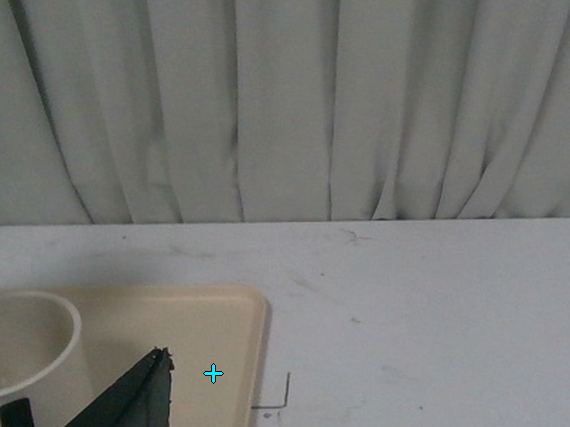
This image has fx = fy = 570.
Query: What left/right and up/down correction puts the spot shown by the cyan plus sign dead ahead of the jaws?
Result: 0.105 meters to the left and 0.260 meters down.
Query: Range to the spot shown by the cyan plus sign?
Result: 0.453 meters.
